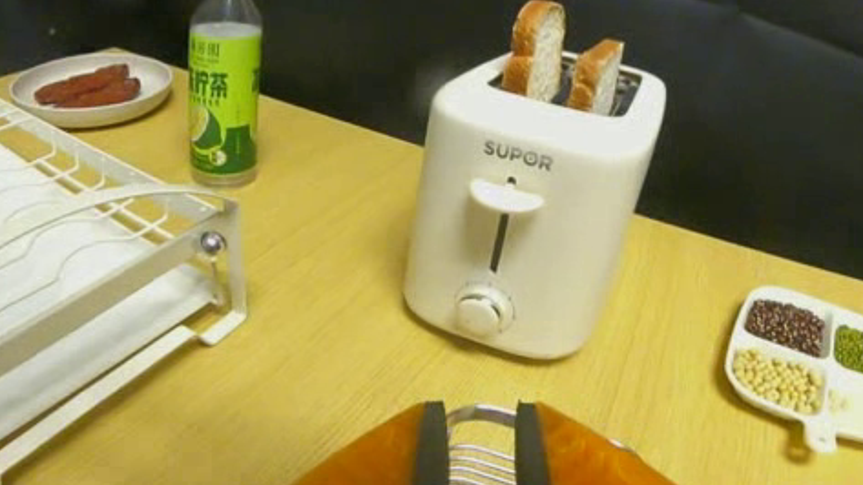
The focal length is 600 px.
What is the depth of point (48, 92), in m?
0.520
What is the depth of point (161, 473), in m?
0.212
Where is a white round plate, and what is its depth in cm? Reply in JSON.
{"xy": [73, 66], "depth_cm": 59.9}
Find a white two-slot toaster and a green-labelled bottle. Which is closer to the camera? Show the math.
White two-slot toaster: pixel (535, 166), depth: about 29.6 cm
Green-labelled bottle: pixel (227, 24), depth: about 40.5 cm
Compare the depths: 29.6 < 40.5
Closer to the camera: white two-slot toaster
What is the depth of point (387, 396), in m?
0.299
